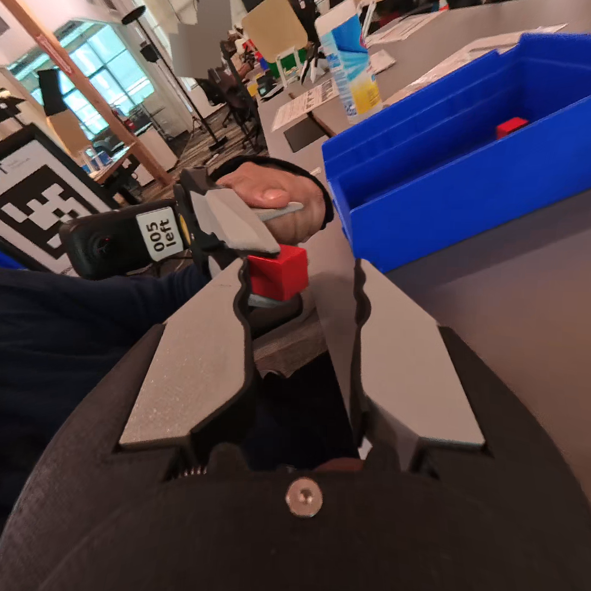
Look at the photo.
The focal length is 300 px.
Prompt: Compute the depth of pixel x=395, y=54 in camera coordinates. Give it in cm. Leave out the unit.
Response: 95.6

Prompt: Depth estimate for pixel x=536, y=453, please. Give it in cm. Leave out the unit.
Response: 6.0

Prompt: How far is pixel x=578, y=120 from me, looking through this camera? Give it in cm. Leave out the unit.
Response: 23.6

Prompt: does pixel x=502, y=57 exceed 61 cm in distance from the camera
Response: No.

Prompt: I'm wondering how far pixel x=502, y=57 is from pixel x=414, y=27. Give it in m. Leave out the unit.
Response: 0.984

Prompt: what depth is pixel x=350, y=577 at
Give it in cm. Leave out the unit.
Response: 4.2

